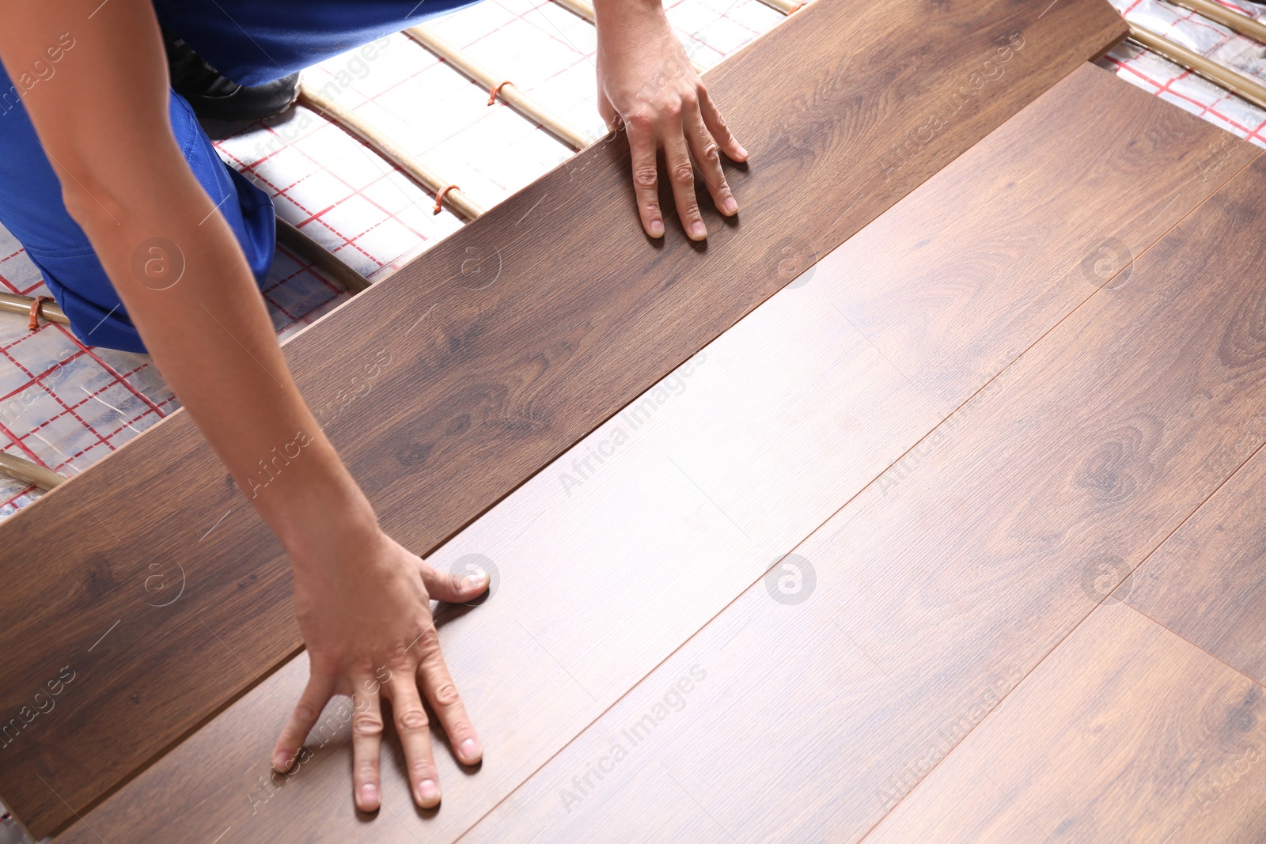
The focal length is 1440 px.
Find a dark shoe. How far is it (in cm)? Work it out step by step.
Location: (221, 88)
Endpoints: (168, 67), (285, 109)
Span in the image = √((285 - 168)² + (109 - 67)²) = 124 px
Actual span ≈ 11.0 cm
Depth = focal length × actual span / span in the image = 1440 × 11.0 / 124 = 127.7 cm
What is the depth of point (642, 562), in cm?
87.9
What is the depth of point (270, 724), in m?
0.813
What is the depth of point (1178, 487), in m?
0.923
